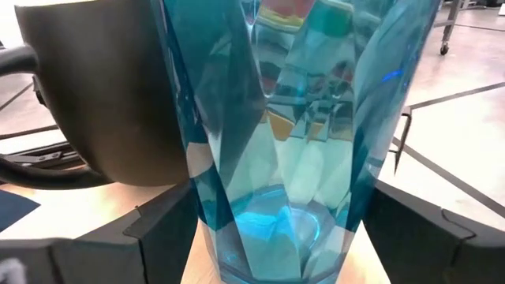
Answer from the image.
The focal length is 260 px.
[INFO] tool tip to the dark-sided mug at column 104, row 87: 88 millimeters
